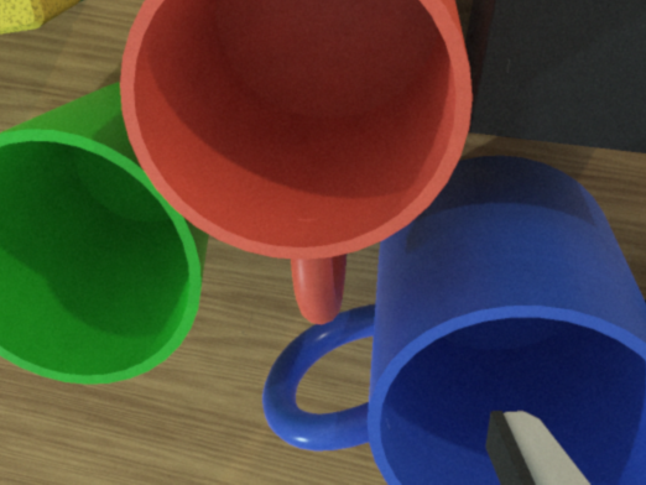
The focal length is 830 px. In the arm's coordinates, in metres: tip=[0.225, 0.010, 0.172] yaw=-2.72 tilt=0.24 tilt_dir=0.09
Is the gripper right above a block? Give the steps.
Block: pixel (590, 30)
Where the gripper would land: (309, 49)
Offset right in the picture ≈ 0.070 m
Offset up in the picture ≈ 0.016 m
Picture right, in the arm's axes = (cos(yaw), sin(yaw)) = (cos(-2.72), sin(-2.72)) = (-0.912, -0.409)
Picture up, in the arm's axes = (-sin(yaw), cos(yaw)) = (0.409, -0.912)
Move = offset right · picture right + offset up · picture up = 0.070 · (-0.912, -0.409) + 0.016 · (0.409, -0.912) = (-0.057, -0.043) m
Target = tip + move = (0.225, 0.010) + (-0.057, -0.043) = (0.168, -0.033) m
Length of the move = √((-0.057)² + (-0.043)²) = 0.071 m
Lined up (within 0.02 m)? 0.071 ≥ 0.02, so no
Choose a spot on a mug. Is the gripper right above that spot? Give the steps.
Mug: pixel (302, 83)
Where the gripper would land: (309, 49)
Offset right in the picture ≈ -0.002 m
Offset up in the picture ≈ -0.011 m
Picture right, in the arm's axes = (cos(yaw), sin(yaw)) = (cos(-2.72), sin(-2.72)) = (-0.912, -0.409)
Picture up, in the arm's axes = (-sin(yaw), cos(yaw)) = (0.409, -0.912)
Move = offset right · picture right + offset up · picture up = -0.002 · (-0.912, -0.409) + (-0.011) · (0.409, -0.912) = (-0.003, 0.011) m
Target = tip + move = (0.225, 0.010) + (-0.003, 0.011) = (0.222, 0.021) m
Length of the move = √((-0.003)² + 0.011²) = 0.011 m
Lined up (within 0.02 m)? 0.011 < 0.02, so yes
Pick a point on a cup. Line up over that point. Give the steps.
Cup: pixel (66, 248)
Where the gripper would land: (309, 49)
Offset right in the picture ≈ -0.077 m
Offset up in the picture ≈ -0.059 m
Picture right, in the arm's axes = (cos(yaw), sin(yaw)) = (cos(-2.72), sin(-2.72)) = (-0.912, -0.409)
Picture up, in the arm's axes = (-sin(yaw), cos(yaw)) = (0.409, -0.912)
Move = offset right · picture right + offset up · picture up = -0.077 · (-0.912, -0.409) + (-0.059) · (0.409, -0.912) = (0.046, 0.085) m
Target = tip + move = (0.225, 0.010) + (0.046, 0.085) = (0.271, 0.095) m
Length of the move = √(0.046² + 0.085²) = 0.097 m
Already lined up (within 0.02 m)? 0.097 ≥ 0.02, so no
